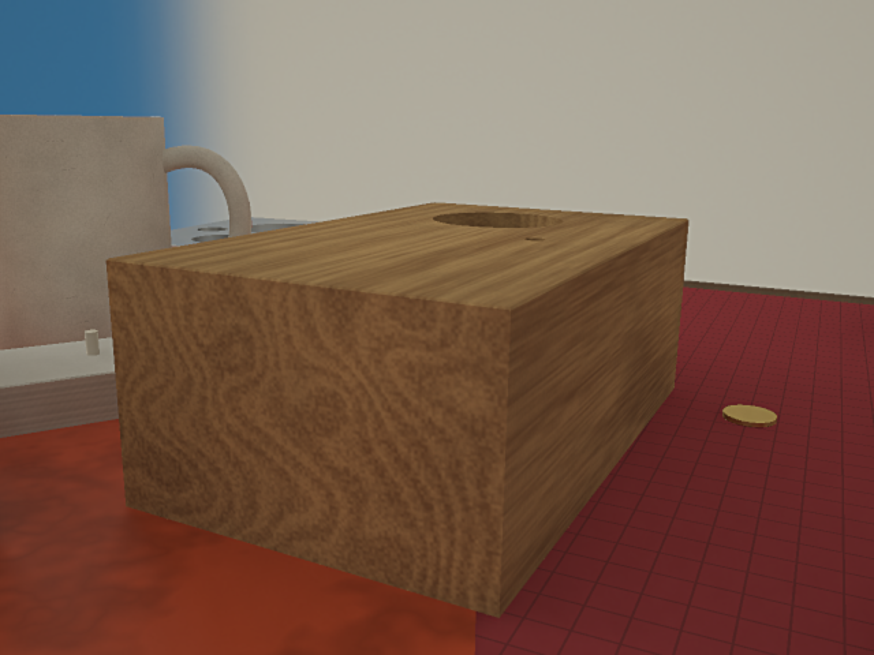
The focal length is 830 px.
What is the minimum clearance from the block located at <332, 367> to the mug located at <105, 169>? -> 8.6cm
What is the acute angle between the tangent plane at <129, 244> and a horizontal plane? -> 90 deg
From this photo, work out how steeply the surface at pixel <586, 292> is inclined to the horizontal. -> 90 deg
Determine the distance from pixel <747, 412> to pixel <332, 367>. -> 17.6cm
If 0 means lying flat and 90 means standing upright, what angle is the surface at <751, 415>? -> 1 deg
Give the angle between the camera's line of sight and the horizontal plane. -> 14 deg
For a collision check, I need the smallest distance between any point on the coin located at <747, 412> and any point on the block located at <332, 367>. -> 2.1cm
